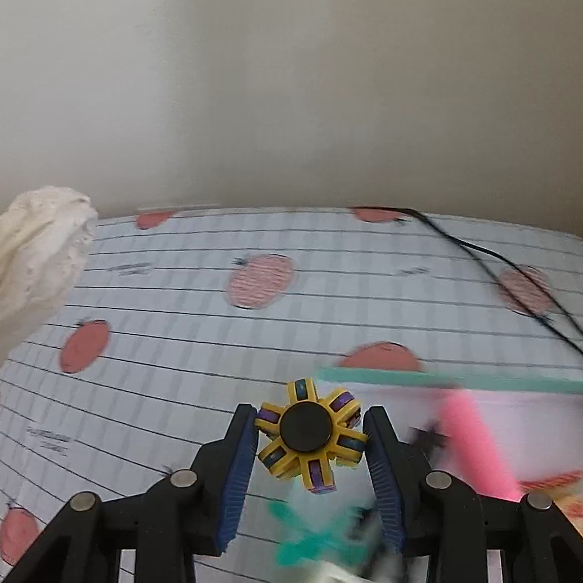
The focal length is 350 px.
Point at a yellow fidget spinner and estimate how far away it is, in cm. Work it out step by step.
Pixel: (311, 433)
Edge pixels: (259, 411), (361, 454)
Size in the image = √((361 - 259)² + (454 - 411)²) = 111 px
Real size ≈ 3.7 cm
Distance from the camera = focal length × real size / size in the image = 350 × 3.7 / 111 = 11.7 cm
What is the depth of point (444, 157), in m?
0.37
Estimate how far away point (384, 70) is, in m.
0.30
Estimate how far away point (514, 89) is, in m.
0.27
